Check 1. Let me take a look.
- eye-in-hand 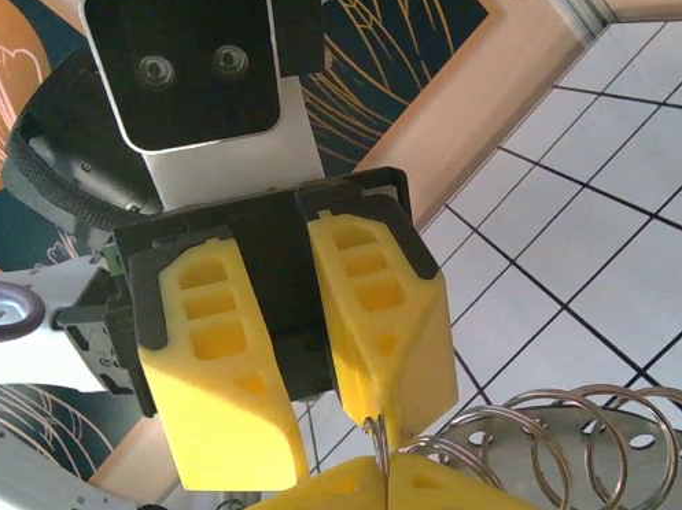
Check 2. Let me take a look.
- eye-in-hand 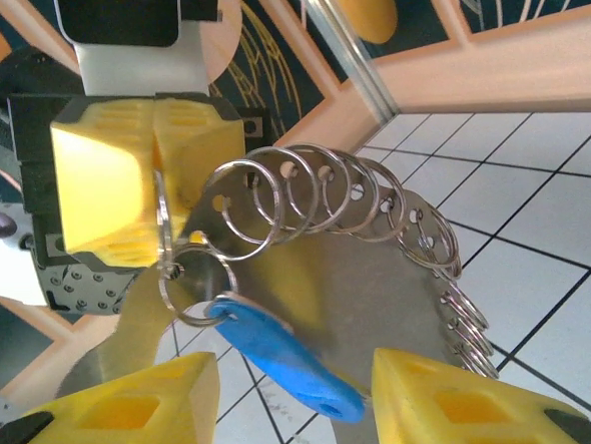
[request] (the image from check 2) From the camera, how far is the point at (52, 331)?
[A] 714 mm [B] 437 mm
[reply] A
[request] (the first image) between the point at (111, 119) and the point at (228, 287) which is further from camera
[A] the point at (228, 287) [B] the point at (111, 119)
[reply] B
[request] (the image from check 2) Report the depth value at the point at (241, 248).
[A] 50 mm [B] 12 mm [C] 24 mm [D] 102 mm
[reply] D
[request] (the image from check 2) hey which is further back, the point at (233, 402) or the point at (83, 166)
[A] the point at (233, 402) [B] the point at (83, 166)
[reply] A
